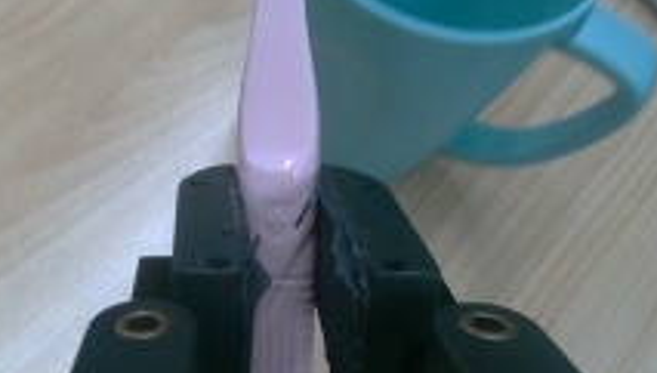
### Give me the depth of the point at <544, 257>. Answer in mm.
264 mm

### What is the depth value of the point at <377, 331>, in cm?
8.0 cm

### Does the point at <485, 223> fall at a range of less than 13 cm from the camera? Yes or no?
no

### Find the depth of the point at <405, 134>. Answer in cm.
21.8 cm

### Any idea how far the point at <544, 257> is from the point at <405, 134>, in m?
0.085 m

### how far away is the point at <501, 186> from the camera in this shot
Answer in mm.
273 mm

